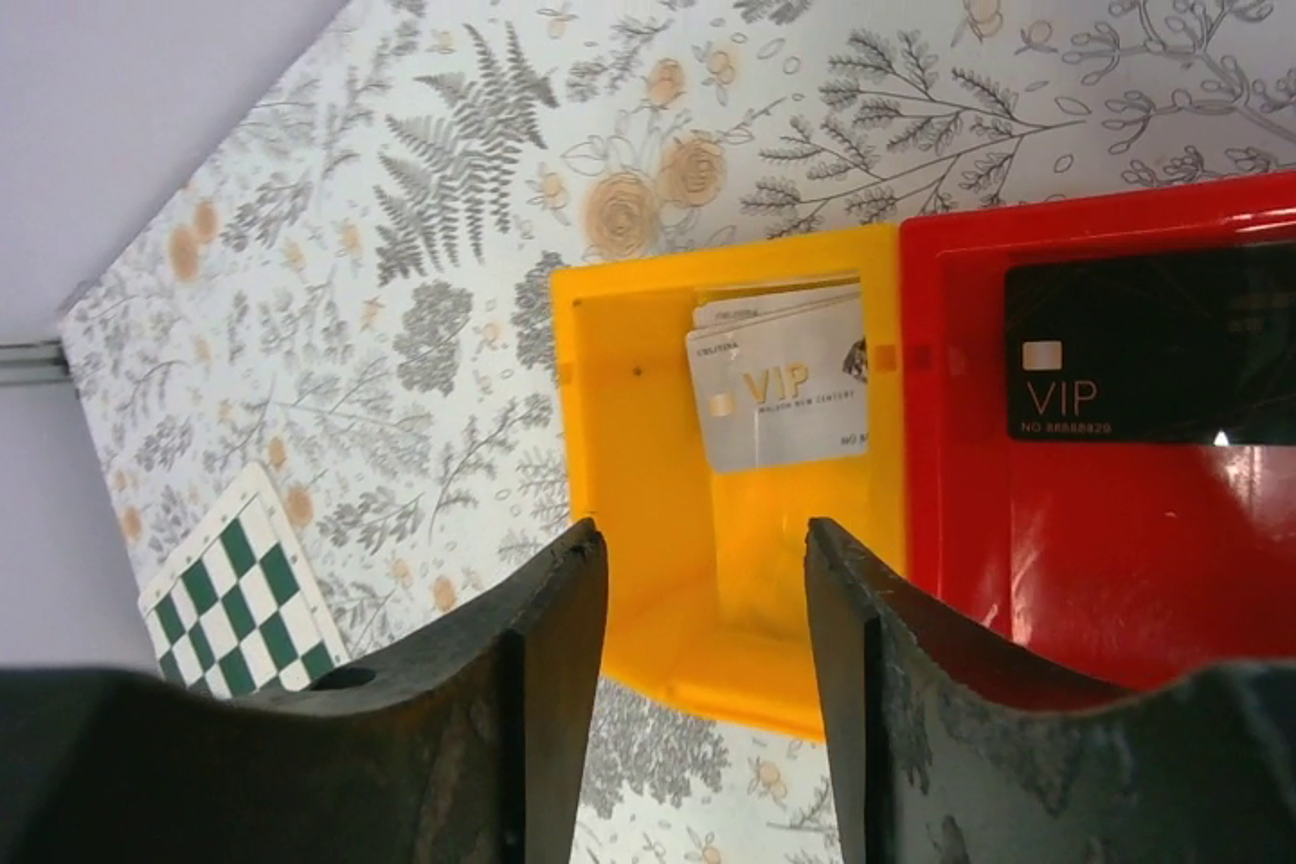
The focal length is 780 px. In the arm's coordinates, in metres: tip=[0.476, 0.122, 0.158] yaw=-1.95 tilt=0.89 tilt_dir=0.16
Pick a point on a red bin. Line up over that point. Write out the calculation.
Red bin: pixel (1181, 540)
Where the gripper would land: (939, 437)
Error right in the image ≈ 0.077 m
Error up in the image ≈ -0.025 m
Image right, in the arm's axes = (cos(yaw), sin(yaw)) = (cos(-1.95), sin(-1.95)) = (-0.370, -0.929)
Image up, in the arm's axes = (-sin(yaw), cos(yaw)) = (0.929, -0.370)
Move = error right × image right + error up × image up = 0.077 × (-0.370, -0.929) + (-0.025) × (0.929, -0.370) = (-0.052, -0.062) m
Goal = tip + move = (0.476, 0.122) + (-0.052, -0.062) = (0.424, 0.060) m
Length of the move = √((-0.052)² + (-0.062)²) = 0.081 m
Lined up to begin with (within 0.02 m)? 0.081 ≥ 0.02, so no
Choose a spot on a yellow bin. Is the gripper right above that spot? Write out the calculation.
Yellow bin: pixel (632, 414)
Where the gripper would land: (939, 437)
Error right in the image ≈ -0.096 m
Error up in the image ≈ 0.008 m
Image right, in the arm's axes = (cos(yaw), sin(yaw)) = (cos(-1.95), sin(-1.95)) = (-0.370, -0.929)
Image up, in the arm's axes = (-sin(yaw), cos(yaw)) = (0.929, -0.370)
Move = error right × image right + error up × image up = -0.096 × (-0.370, -0.929) + 0.008 × (0.929, -0.370) = (0.043, 0.086) m
Goal = tip + move = (0.476, 0.122) + (0.043, 0.086) = (0.519, 0.208) m
Length of the move = √(0.043² + 0.086²) = 0.096 m
Lined up (within 0.02 m)? 0.096 ≥ 0.02, so no
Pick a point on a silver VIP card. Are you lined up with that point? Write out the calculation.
Silver VIP card: pixel (780, 387)
Where the gripper would land: (939, 437)
Error right in the image ≈ -0.055 m
Error up in the image ≈ 0.018 m
Image right, in the arm's axes = (cos(yaw), sin(yaw)) = (cos(-1.95), sin(-1.95)) = (-0.370, -0.929)
Image up, in the arm's axes = (-sin(yaw), cos(yaw)) = (0.929, -0.370)
Move = error right × image right + error up × image up = -0.055 × (-0.370, -0.929) + 0.018 × (0.929, -0.370) = (0.037, 0.044) m
Goal = tip + move = (0.476, 0.122) + (0.037, 0.044) = (0.513, 0.166) m
Length of the move = √(0.037² + 0.044²) = 0.057 m
Lined up (within 0.02 m)? 0.057 ≥ 0.02, so no
